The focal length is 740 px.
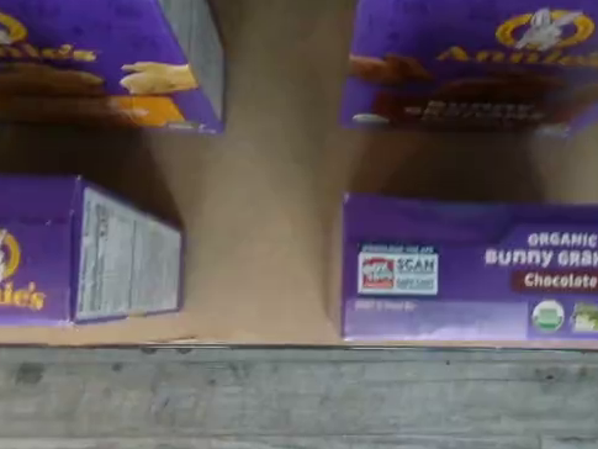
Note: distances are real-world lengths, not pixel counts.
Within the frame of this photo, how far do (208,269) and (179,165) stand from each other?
0.063 meters

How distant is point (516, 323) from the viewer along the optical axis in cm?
22.7

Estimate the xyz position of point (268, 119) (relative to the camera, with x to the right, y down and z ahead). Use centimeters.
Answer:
(-1.8, -6.2, 43.9)

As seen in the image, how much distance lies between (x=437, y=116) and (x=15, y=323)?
24.6cm

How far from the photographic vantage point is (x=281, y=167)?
1.433 feet

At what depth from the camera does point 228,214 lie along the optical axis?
435mm

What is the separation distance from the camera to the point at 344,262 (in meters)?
0.232

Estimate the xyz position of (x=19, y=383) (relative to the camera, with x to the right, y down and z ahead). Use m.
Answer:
(-0.182, 0.103, 0.498)

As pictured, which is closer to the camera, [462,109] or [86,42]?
[86,42]

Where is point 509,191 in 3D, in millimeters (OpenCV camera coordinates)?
(125, -19, 436)

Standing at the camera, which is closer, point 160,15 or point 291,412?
point 160,15

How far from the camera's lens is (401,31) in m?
0.280

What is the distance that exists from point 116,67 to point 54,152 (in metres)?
0.142

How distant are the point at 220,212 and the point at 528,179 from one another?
184 millimetres

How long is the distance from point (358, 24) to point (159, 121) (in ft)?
0.540

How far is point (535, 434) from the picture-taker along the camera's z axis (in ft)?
1.606

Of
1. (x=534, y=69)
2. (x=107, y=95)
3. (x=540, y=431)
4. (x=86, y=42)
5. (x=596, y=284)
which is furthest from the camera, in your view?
(x=540, y=431)

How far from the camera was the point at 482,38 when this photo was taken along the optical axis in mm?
282

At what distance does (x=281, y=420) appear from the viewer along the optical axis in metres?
0.493

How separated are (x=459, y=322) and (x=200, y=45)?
7.43 inches

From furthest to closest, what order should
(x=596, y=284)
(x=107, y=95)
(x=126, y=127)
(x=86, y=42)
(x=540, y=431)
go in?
(x=540, y=431) > (x=126, y=127) > (x=107, y=95) > (x=86, y=42) > (x=596, y=284)

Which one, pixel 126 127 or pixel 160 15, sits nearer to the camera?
pixel 160 15

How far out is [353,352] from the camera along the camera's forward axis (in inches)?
19.59
